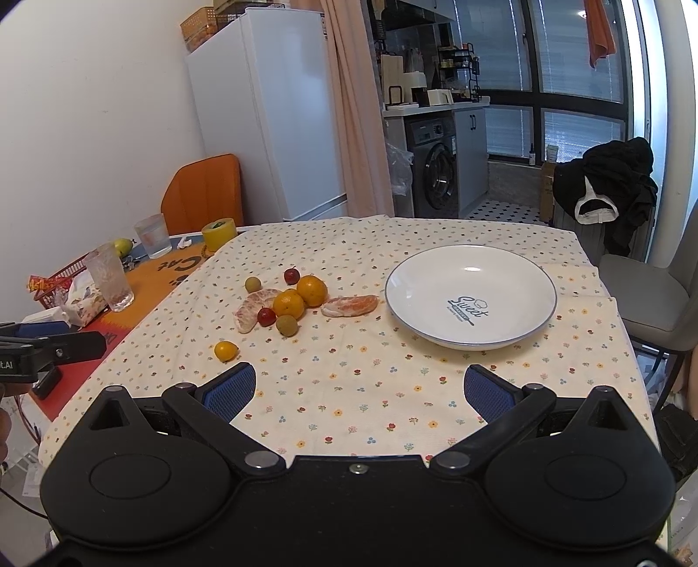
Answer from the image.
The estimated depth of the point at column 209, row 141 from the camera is one hundred twenty-seven centimetres.
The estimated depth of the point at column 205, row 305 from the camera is forty-seven centimetres.
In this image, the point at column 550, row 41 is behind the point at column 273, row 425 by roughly one hundred thirty-nine centimetres.
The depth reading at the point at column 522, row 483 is five centimetres.
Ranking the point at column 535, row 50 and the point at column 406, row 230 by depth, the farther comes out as the point at column 535, row 50.
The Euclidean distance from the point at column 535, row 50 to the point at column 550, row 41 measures seventeen centimetres.
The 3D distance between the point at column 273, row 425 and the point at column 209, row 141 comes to one hundred forty centimetres.
